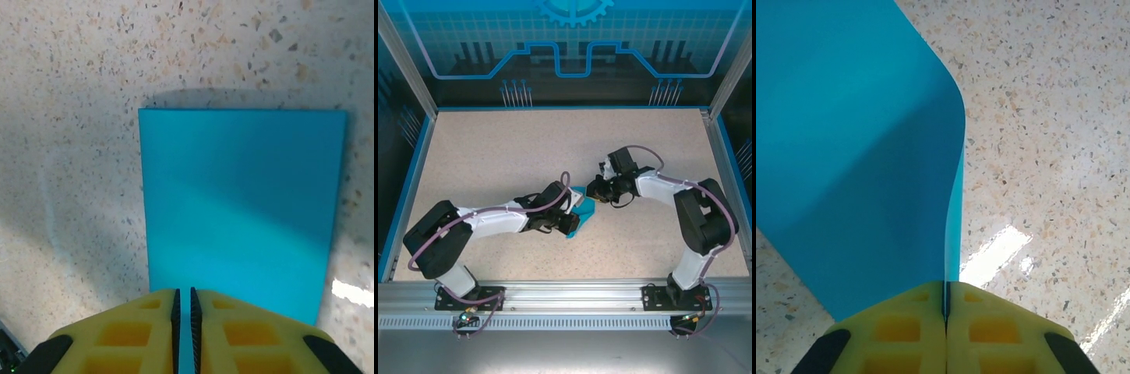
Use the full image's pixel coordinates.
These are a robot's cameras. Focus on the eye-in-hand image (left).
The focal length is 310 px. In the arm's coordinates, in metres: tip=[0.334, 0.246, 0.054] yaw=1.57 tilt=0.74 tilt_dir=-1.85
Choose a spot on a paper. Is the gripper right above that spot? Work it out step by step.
Paper: pixel (242, 211)
Going straight down, the gripper lands at: (253, 253)
Error right in the image ≈ -0.005 m
Error up in the image ≈ 0.017 m
Image right, in the arm's axes = (cos(yaw), sin(yaw)) = (cos(1.57), sin(1.57)) = (0.001, 1.000)
Image up, in the arm's axes = (-sin(yaw), cos(yaw)) = (-1.000, 0.001)
Move = error right · image right + error up · image up = -0.005 · (0.001, 1.000) + 0.017 · (-1.000, 0.001) = (-0.017, -0.005) m
New position = tip + move = (0.334, 0.246) + (-0.017, -0.005) = (0.317, 0.241) m
Length of the move = √((-0.017)² + (-0.005)²) = 0.018 m
Lined up (within 0.02 m)? 0.018 < 0.02, so yes
